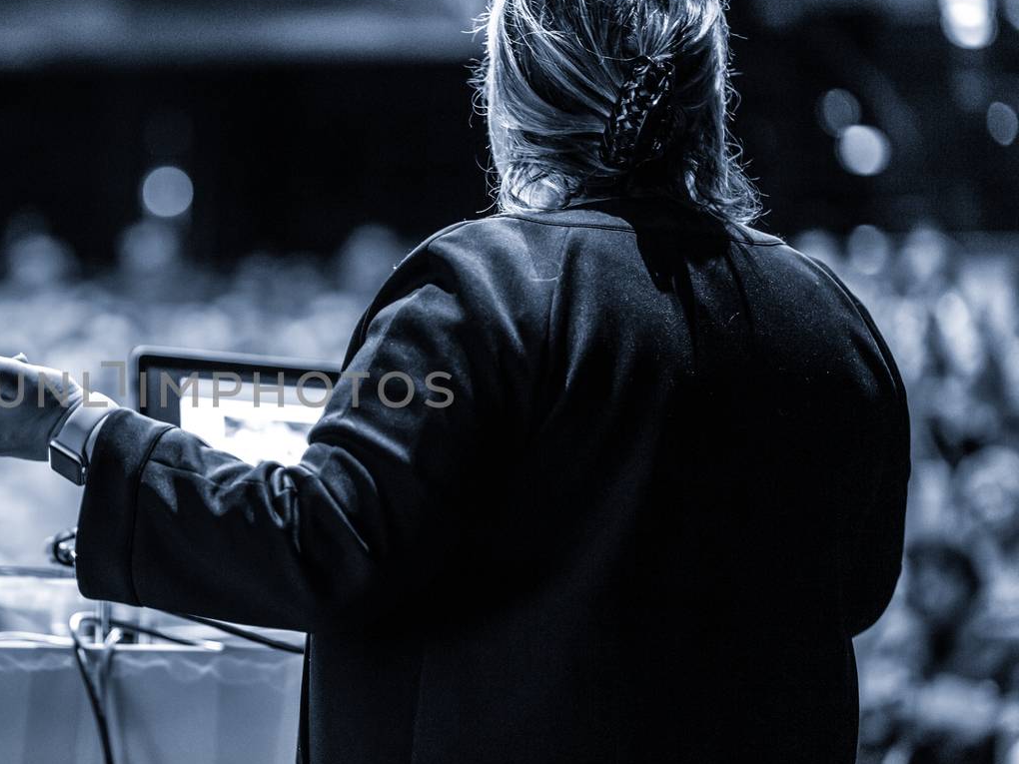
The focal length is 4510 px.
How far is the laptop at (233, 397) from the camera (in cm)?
465.7
